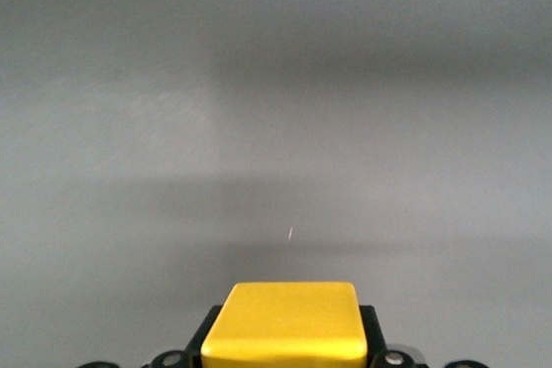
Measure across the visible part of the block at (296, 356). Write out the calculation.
Real size ≈ 4.8 cm
Endpoints: (201, 356), (366, 356)
Size in the image = 366 − 201 = 165 px
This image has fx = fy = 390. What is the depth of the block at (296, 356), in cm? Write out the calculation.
Depth = focal length × real size / size in the image = 390 × 4.8 / 165 = 11.3 cm
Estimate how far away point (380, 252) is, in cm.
32.7
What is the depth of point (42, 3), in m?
0.30
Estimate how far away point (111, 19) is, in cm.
30.2
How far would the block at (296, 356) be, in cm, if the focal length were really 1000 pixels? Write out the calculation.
Depth = focal length × real size / size in the image = 1000 × 4.8 / 165 = 29.1 cm
